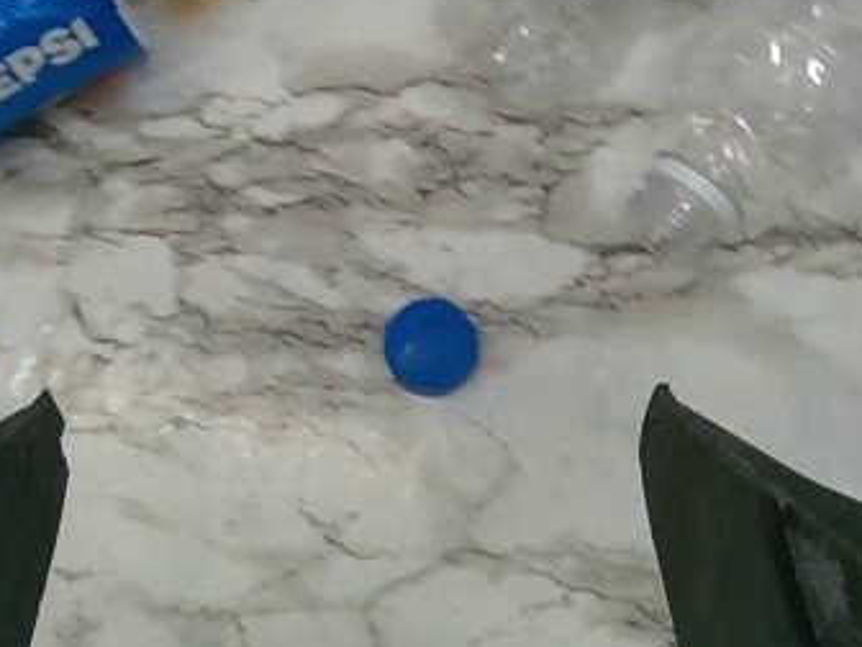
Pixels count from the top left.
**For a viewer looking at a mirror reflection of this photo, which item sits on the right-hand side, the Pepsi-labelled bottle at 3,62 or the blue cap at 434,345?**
the Pepsi-labelled bottle

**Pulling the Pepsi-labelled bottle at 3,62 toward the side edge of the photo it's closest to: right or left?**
left

